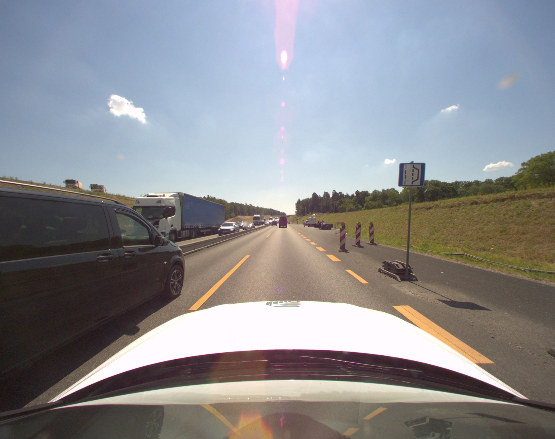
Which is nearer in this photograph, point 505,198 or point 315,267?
point 315,267

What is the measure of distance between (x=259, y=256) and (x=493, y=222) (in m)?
13.1

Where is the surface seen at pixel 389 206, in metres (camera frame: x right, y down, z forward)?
(16.25, -1.87, 30.53)

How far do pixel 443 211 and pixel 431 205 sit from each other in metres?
2.40

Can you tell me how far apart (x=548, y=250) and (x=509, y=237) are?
6.56 feet

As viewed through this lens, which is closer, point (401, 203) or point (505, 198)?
point (505, 198)

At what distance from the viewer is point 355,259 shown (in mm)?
8318

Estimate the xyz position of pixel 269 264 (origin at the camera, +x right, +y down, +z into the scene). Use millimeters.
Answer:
(-283, 1600, 7604)

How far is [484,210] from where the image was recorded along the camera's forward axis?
13267 millimetres

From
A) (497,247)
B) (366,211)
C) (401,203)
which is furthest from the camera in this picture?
(366,211)

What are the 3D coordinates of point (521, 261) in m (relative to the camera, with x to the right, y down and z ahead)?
(9.33, 1.59, 7.97)

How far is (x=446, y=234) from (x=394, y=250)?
5.55 m

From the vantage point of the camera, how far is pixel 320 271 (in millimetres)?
6513

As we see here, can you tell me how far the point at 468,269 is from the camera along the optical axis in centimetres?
640

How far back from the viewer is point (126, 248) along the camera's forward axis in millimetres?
2792

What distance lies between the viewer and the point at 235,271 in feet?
22.1

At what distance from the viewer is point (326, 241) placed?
1622 cm

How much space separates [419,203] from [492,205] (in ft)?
32.8

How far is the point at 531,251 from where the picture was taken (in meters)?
8.34

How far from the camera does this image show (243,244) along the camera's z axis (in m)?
15.0

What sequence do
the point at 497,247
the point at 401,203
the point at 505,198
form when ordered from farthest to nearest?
the point at 401,203 > the point at 505,198 > the point at 497,247

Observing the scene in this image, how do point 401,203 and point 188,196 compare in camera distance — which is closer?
point 188,196

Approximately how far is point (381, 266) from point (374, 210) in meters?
30.6
